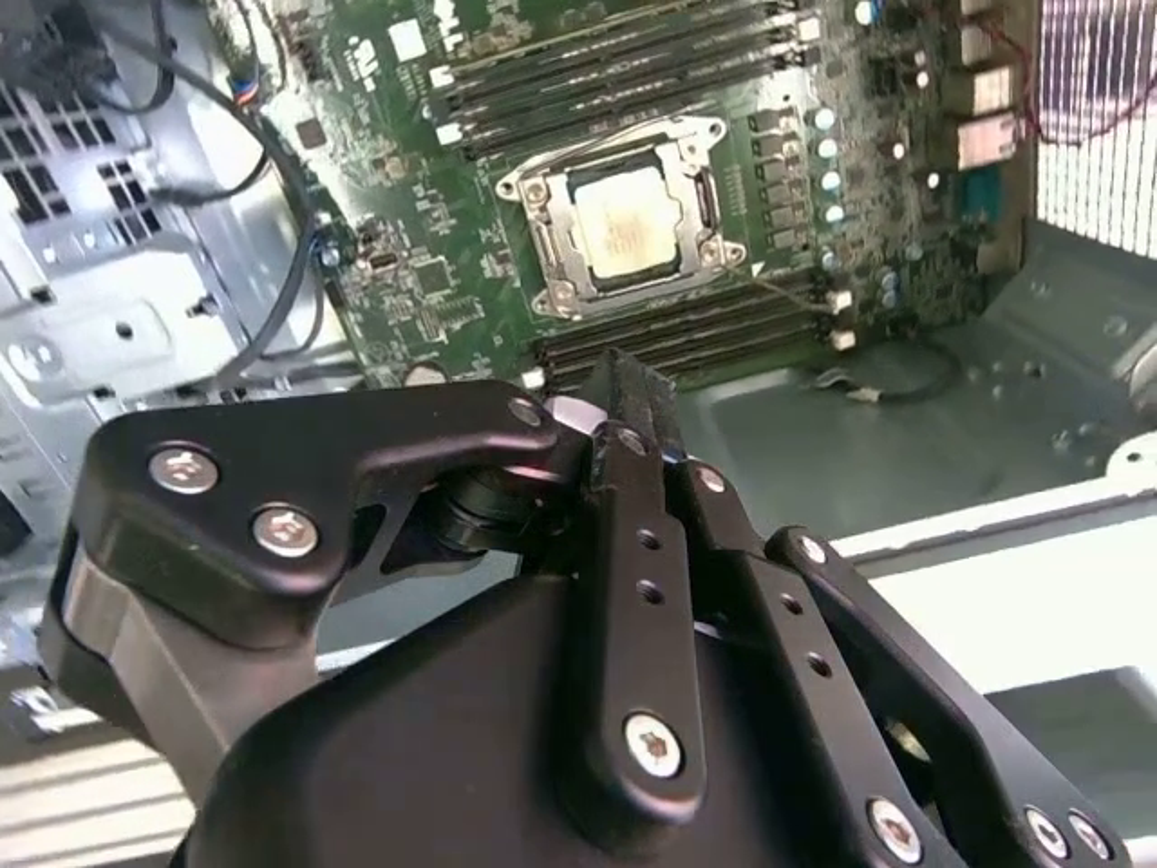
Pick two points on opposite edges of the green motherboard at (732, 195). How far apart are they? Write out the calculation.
Physical size ≈ 30.7 cm
Edge pixels: (319, 195), (1004, 195)
Size in pixels = 1004 - 319 = 685 px
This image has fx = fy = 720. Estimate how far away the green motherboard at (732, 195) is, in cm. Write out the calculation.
Depth = focal length × physical size / size in pixels = 720 × 30.7 / 685 = 32.3 cm
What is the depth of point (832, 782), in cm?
6.7
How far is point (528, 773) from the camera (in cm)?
6.3
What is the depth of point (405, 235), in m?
0.331
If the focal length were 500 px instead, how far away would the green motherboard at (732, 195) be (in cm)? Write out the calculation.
Depth = focal length × physical size / size in pixels = 500 × 30.7 / 685 = 22.4 cm
